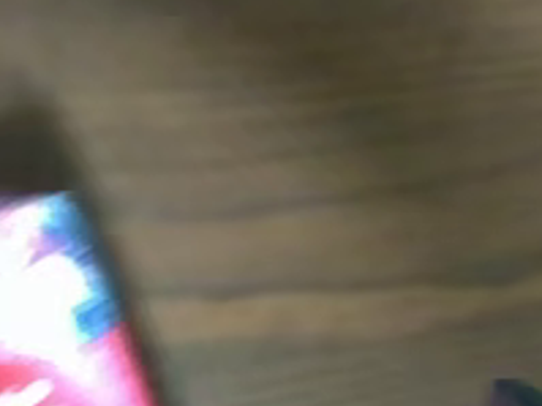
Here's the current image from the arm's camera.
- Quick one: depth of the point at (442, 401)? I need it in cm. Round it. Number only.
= 33
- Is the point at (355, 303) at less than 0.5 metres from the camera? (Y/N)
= Y
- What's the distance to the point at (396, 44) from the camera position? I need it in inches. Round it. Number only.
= 13
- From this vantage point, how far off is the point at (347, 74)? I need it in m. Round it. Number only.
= 0.31
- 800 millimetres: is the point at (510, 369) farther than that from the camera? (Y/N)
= N
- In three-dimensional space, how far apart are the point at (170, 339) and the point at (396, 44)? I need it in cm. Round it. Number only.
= 13
